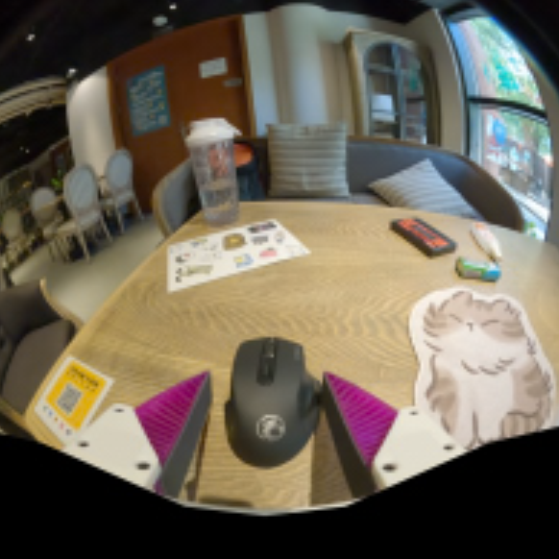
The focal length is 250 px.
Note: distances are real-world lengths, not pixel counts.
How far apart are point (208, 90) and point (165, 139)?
82.0 cm

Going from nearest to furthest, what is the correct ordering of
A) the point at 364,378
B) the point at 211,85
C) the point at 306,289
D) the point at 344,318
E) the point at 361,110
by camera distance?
the point at 364,378, the point at 344,318, the point at 306,289, the point at 361,110, the point at 211,85

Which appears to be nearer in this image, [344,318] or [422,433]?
[422,433]

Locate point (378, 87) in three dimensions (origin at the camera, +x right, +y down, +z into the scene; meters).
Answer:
(0.943, -1.764, 1.651)

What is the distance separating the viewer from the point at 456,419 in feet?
0.49

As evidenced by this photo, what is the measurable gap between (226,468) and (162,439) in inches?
4.04

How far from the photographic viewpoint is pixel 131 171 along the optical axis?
250.9 cm

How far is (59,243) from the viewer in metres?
2.24

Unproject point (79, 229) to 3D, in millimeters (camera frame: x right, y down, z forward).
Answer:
(-2088, -556, 1981)

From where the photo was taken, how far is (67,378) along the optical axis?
0.20 m

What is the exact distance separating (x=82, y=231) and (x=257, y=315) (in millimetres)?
2767

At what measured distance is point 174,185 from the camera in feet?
3.75

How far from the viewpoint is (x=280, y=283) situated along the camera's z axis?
33.4cm

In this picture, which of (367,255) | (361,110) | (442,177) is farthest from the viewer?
(361,110)

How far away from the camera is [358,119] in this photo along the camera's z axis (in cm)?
199.6

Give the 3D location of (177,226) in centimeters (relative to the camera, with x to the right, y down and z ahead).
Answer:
(-51.7, -27.6, 119.3)

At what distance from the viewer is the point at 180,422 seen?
0.09m

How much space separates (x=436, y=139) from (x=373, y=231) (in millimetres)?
2352

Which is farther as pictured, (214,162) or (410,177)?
(410,177)

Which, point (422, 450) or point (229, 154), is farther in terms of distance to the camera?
point (229, 154)

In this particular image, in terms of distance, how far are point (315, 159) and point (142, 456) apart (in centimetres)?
138.0

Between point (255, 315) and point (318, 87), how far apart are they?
104.68 inches

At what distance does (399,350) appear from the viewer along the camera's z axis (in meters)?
0.23
